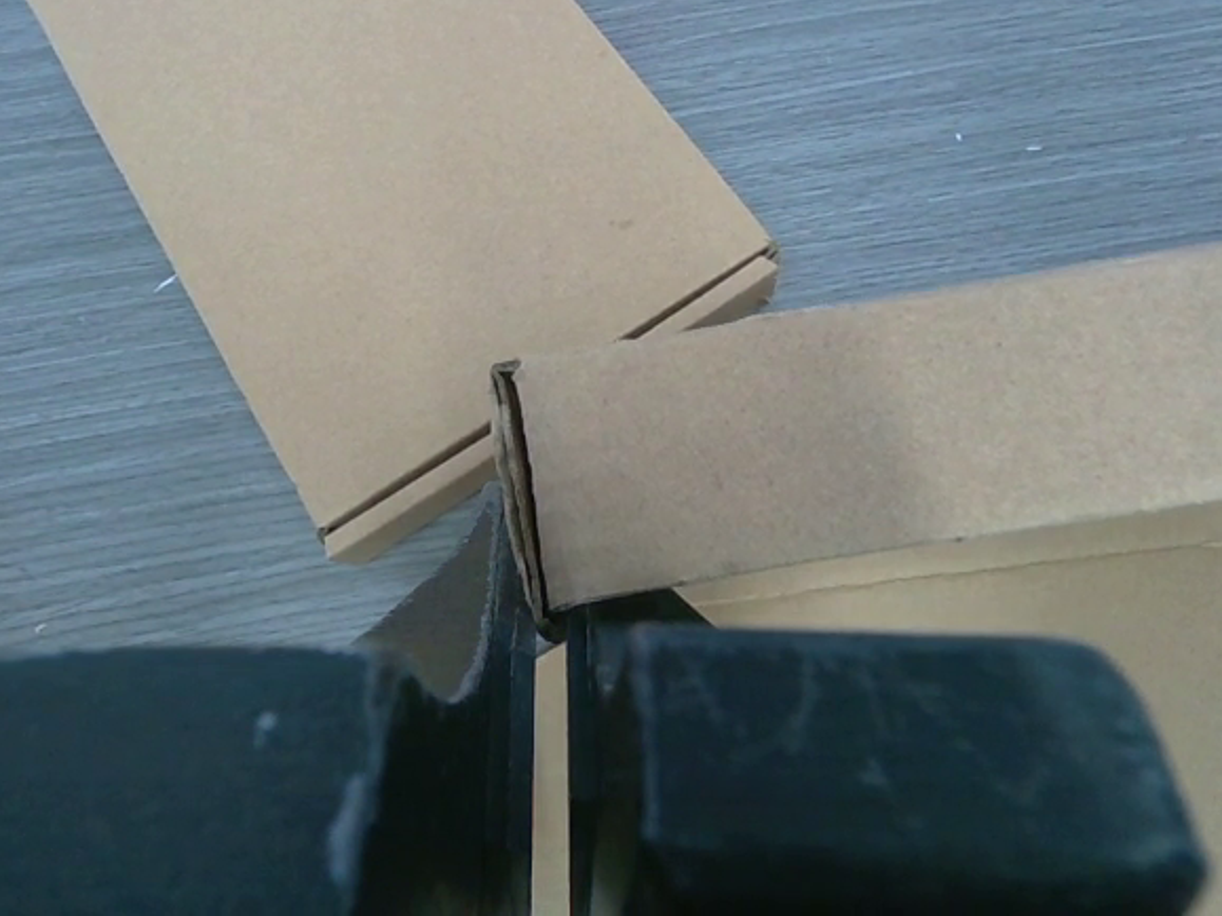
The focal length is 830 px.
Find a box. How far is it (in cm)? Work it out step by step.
Location: (404, 176)
Endpoints: (180, 276), (606, 43)
Apparent size = √((606 - 180)² + (276 - 43)²) = 486 px
Actual size ≈ 12.9 cm
Depth = focal length · actual size / apparent size = 830 · 12.9 / 486 = 22.0 cm
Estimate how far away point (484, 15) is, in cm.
23.0
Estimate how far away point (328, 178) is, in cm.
21.9
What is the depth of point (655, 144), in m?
0.215
